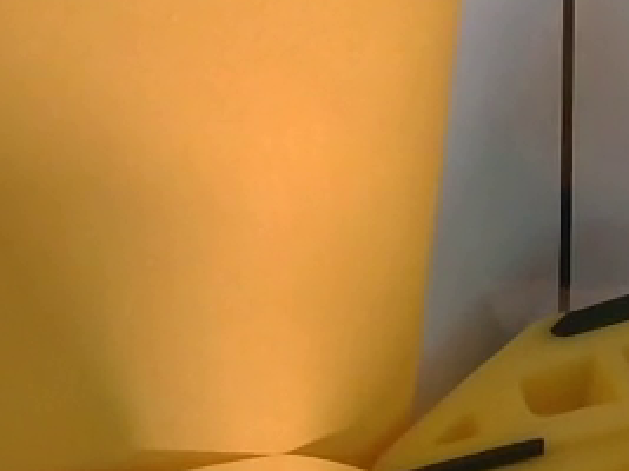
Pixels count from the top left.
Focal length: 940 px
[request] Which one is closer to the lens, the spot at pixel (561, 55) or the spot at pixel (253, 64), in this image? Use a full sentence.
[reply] Comparing the spot at pixel (561, 55) with the spot at pixel (253, 64), the nearer to the camera is the spot at pixel (253, 64).
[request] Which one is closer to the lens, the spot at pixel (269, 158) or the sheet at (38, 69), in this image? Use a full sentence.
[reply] Comparing the spot at pixel (269, 158) with the sheet at (38, 69), the nearer to the camera is the sheet at (38, 69).
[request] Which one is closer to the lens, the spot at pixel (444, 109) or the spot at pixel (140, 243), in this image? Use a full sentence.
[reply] Comparing the spot at pixel (444, 109) with the spot at pixel (140, 243), the nearer to the camera is the spot at pixel (140, 243).
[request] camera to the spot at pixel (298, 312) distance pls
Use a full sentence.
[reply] From where the picture was taken, the spot at pixel (298, 312) is about 115 millimetres away.
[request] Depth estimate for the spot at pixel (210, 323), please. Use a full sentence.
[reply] From the lens, the spot at pixel (210, 323) is about 104 millimetres away.
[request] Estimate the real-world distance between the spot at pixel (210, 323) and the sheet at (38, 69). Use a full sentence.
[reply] The spot at pixel (210, 323) and the sheet at (38, 69) are 35 millimetres apart.
